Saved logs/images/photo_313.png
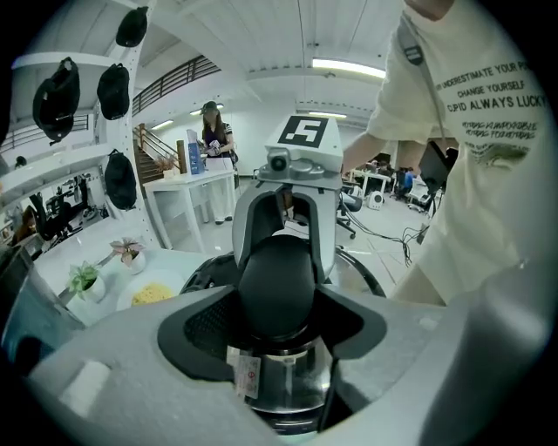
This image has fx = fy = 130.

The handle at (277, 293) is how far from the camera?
Around 6.8 cm.
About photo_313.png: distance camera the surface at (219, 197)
Around 175.1 cm.
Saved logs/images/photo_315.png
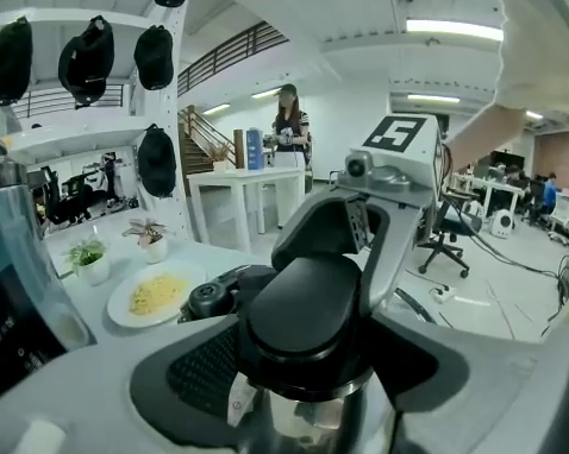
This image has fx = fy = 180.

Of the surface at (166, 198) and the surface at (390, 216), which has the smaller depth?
The surface at (390, 216).
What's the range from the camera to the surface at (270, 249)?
Around 177.5 cm.
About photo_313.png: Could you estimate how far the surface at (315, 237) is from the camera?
Around 11.2 cm.
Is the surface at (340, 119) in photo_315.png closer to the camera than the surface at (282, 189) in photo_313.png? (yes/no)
No.
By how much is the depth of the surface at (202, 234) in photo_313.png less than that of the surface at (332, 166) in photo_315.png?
243.9 cm.
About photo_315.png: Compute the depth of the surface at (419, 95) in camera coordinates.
Around 280.9 cm.
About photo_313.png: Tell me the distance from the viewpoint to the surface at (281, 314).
Around 6.1 cm.
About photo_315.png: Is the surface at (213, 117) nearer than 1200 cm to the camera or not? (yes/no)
Yes.
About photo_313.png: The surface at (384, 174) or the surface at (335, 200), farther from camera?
The surface at (384, 174).
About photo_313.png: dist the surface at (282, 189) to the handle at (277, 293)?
Around 11.5 cm.
